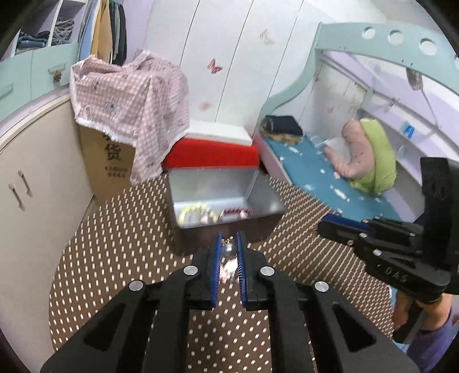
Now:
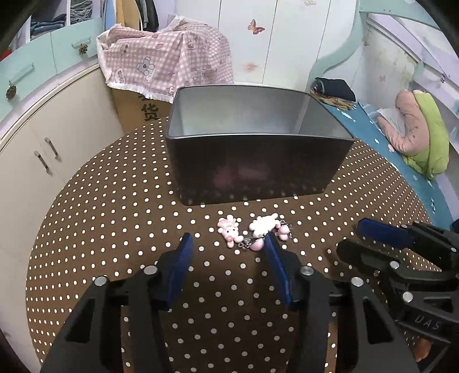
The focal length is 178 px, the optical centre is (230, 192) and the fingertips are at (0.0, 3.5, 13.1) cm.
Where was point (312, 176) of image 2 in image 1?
[259, 231]
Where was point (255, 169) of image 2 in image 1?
[224, 233]
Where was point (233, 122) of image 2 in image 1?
[203, 192]
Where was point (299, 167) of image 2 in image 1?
[250, 228]
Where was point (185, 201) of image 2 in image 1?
[180, 252]
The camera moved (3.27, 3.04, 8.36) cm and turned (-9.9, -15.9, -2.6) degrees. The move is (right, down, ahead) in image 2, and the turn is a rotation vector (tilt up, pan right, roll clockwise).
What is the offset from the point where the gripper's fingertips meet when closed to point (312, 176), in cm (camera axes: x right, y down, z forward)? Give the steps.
Match in image 1: (259, 231)
Lens distortion: too large to triangulate
Estimated depth ≈ 14.0 cm
Right of the camera ≈ 7.1 cm
Down from the camera ≈ -1.3 cm
From the fingertips = (right, down, depth) - fingertips = (7.1, -1.3, 14.0) - (0.0, 3.5, 13.1) = (7.1, -4.8, 0.9) cm
Is that point where the fingertips would close? no
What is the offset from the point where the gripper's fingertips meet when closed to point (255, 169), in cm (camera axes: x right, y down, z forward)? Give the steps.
Match in image 1: (224, 233)
Lens distortion: small
With the camera's turn undone = (224, 233) rotated by (9.9, 15.9, 2.6) degrees = (273, 203)
Shift in y = 203 - 169 = 34 px
Pixels from centre = 203 - 192 = 11 px
Depth = (focal length · move down - pixels from centre · move ahead) / shift = (178 · 3.04 - 11 · 8.36) / 34 = (541.12 - 91.96) / 34 = 449.16 / 34 = 13.2 cm
Right of the camera = (x - centre x) · depth / focal length = (255 - 230) · 13.2 / 178 = 1.9 cm
Down from the camera = (y - centre y) · depth / focal length = (169 - 192) · 13.2 / 178 = -1.7 cm
From the fingertips = (right, down, depth) - fingertips = (1.9, -1.7, 13.2) - (0.0, 3.5, 13.1) = (1.9, -5.2, 0.1) cm
Is that point where the fingertips would close? no
